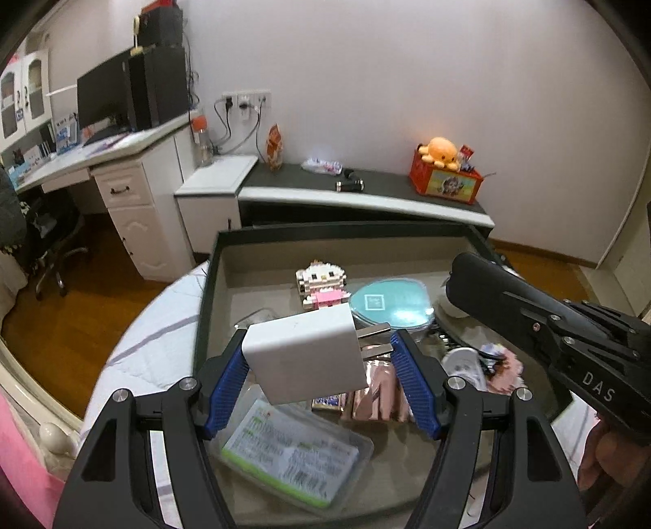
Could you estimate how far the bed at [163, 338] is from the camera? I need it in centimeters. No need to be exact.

approximately 19 cm

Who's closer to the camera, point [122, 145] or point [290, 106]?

point [122, 145]

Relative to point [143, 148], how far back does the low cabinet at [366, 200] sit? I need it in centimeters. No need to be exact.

approximately 32 cm

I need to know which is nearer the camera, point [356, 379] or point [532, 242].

point [356, 379]

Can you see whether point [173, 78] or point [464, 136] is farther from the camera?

point [464, 136]

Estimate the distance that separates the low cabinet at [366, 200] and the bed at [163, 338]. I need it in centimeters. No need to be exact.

approximately 92 cm

